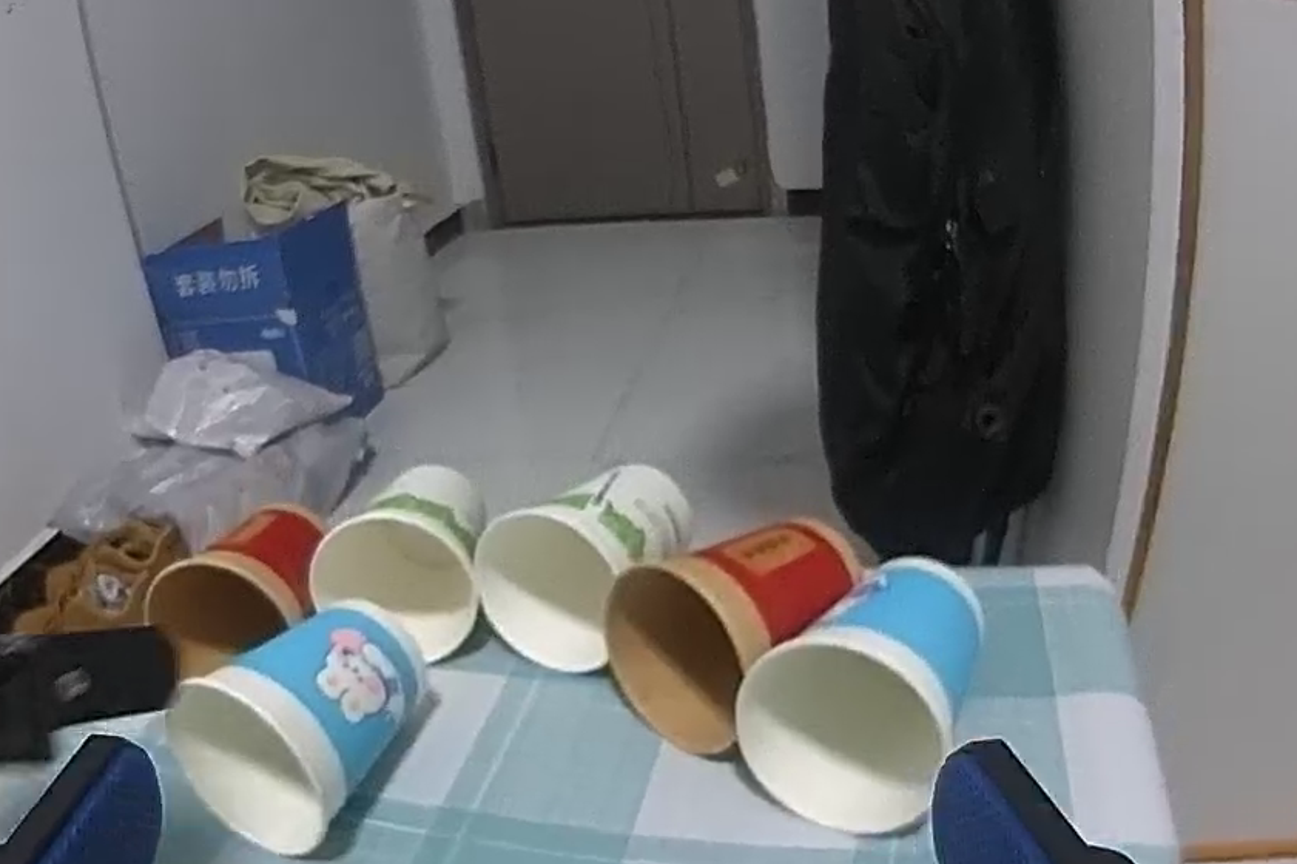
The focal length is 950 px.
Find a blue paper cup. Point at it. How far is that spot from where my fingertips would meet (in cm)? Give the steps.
Where the fingertips would meet: pixel (557, 736), depth ≈ 12.9 cm
Blue paper cup: pixel (290, 725), depth ≈ 28.6 cm
Ahead = object depth - fingertip depth = 28.6 - 12.9 = 15.7 cm
Right of the fingertips ≈ -8.3 cm
Down from the fingertips ≈ 4.3 cm
Total distance = √(ahead² + right² + down²) = √(15.7² + (-8.3)² + 4.3²) = 18.3 cm
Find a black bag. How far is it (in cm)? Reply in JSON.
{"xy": [941, 266], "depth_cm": 52.8}
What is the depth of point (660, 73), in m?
2.51
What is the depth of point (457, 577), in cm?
38.5
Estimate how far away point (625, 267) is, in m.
2.32
